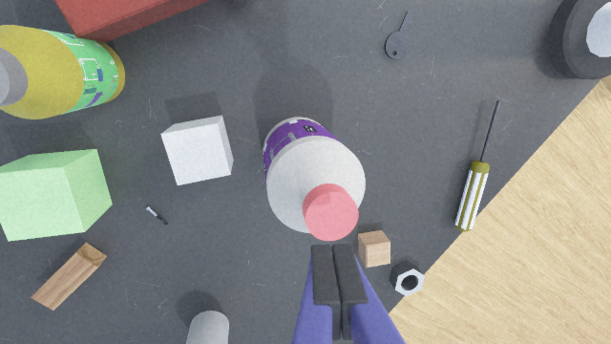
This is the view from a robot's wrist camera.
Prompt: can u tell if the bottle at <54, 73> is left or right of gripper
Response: left

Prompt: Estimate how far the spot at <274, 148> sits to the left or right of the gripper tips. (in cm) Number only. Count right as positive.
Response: -3.3

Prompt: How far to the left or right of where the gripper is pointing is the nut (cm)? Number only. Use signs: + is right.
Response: 11.2

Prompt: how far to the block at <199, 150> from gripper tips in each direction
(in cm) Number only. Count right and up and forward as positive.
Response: (-9.3, 2.4, 11.7)

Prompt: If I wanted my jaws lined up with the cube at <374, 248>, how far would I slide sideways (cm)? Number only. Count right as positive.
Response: 6.0

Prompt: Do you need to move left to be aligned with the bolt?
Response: Yes.

